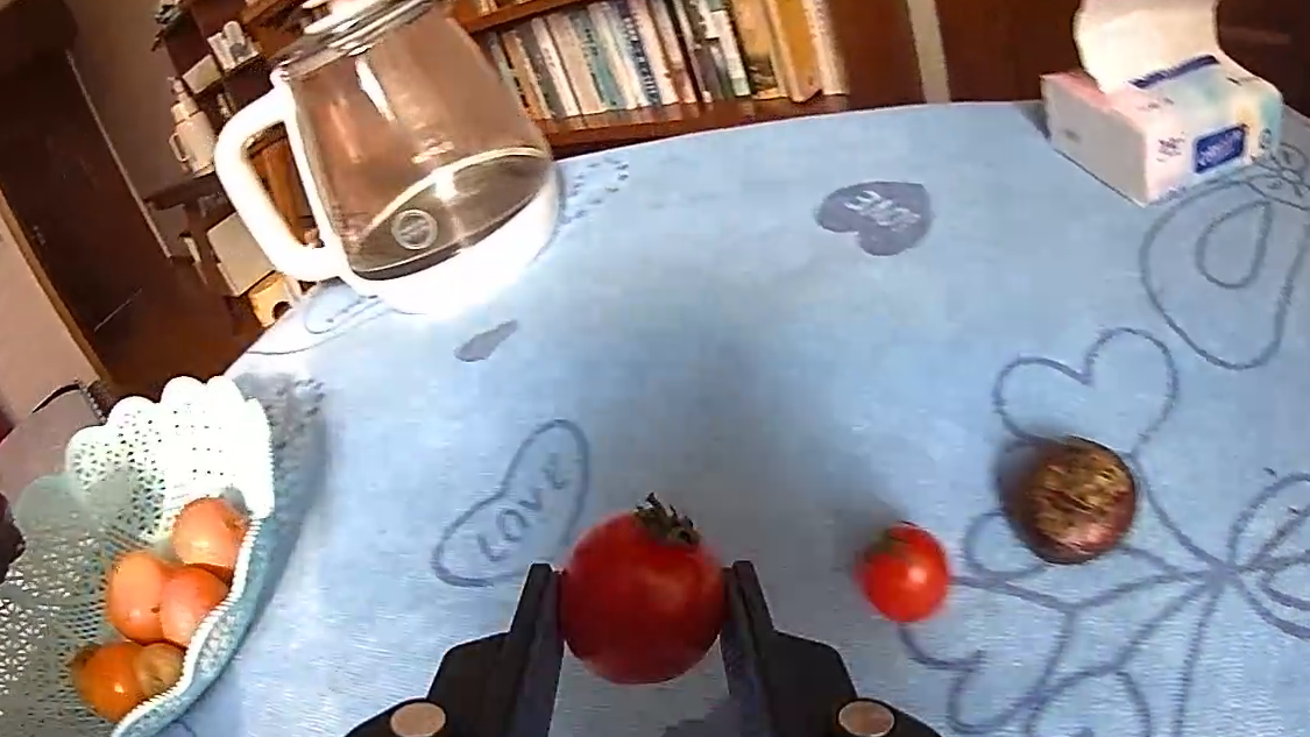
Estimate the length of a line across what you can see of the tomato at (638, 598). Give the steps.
Physical size ≈ 2.8 cm
Opposite edges: (590, 529), (687, 668)
Size in pixels = sqrt((687 - 590)^2 + (668 - 529)^2) = 169 px
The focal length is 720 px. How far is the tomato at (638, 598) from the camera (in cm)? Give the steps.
Distance from the camera = focal length * physical size / size in pixels = 720 * 2.8 / 169 = 11.9 cm
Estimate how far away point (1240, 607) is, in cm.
14.5
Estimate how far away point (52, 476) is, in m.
0.303
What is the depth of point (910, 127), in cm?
41.6
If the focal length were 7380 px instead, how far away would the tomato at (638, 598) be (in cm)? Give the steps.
Distance from the camera = focal length * physical size / size in pixels = 7380 * 2.8 / 169 = 122.3 cm
